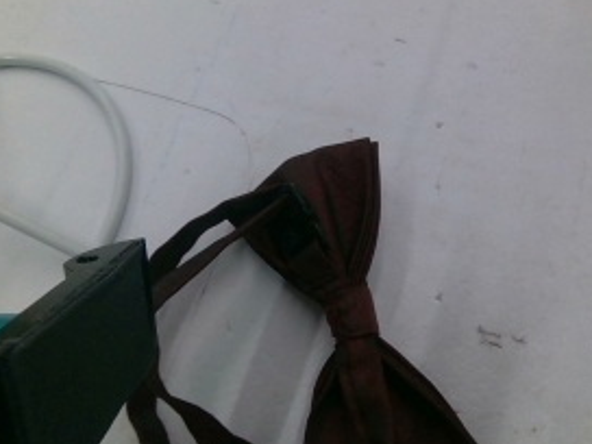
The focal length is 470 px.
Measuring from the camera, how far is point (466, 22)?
0.658ft

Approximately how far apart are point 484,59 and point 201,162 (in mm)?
124

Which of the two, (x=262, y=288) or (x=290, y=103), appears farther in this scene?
(x=290, y=103)

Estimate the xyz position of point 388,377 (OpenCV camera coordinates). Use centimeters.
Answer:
(2.8, 4.7, 14.1)

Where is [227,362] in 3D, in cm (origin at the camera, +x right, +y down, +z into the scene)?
(-2.3, 4.8, 16.3)

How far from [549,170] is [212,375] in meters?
0.14

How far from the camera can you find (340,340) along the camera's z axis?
0.14m

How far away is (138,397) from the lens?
16.0 centimetres

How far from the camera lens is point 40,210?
0.644 ft

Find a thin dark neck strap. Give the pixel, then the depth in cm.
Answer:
(199, 434), 15.4 cm

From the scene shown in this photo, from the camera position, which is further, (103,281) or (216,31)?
(216,31)

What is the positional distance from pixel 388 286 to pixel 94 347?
0.11 meters

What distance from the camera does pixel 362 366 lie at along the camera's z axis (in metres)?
0.14

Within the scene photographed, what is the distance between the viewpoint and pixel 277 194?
0.512 ft

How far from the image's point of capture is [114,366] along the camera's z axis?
3.05 inches

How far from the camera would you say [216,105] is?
0.20m

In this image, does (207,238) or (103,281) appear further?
(207,238)

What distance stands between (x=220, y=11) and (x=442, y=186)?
0.13 meters
